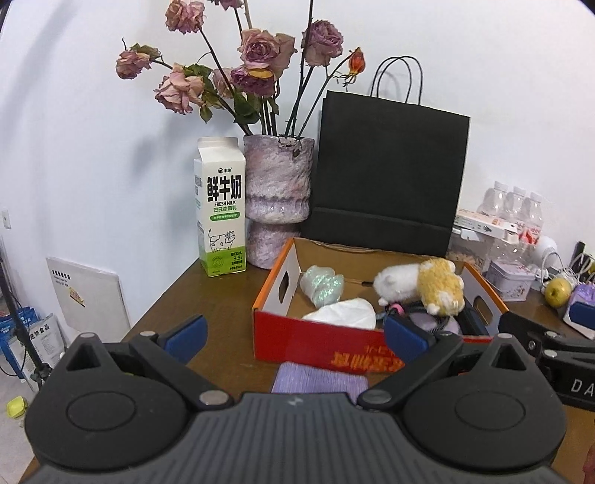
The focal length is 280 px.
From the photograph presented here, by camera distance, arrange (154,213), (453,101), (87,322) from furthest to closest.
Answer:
(87,322) → (154,213) → (453,101)

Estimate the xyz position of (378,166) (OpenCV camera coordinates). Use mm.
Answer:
(137, -134, 434)

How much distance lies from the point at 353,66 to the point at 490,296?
1.237ft

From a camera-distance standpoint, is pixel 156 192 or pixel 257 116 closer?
pixel 257 116

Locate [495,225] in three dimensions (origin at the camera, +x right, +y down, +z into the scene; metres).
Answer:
(0.362, -0.041, 0.410)

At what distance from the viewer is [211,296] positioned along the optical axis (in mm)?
417

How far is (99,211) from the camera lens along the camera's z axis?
655 mm

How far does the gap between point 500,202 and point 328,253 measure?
1.358ft

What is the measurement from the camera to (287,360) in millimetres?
293

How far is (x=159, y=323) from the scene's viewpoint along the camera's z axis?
0.339 meters

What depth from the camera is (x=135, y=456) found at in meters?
0.035

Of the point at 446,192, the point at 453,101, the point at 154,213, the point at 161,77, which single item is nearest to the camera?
the point at 446,192

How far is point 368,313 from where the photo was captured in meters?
0.378

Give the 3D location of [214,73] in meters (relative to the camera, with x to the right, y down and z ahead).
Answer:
(-0.149, -0.317, 0.417)

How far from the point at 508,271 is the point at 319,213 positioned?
40.6 centimetres

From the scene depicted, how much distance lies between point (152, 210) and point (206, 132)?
244 mm

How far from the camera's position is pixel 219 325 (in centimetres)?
35.5

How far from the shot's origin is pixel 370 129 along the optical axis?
1.363 feet

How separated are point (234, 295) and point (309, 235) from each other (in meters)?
0.166

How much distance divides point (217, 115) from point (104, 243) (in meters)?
0.511

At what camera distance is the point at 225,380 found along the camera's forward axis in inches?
10.59

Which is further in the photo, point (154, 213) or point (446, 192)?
point (154, 213)
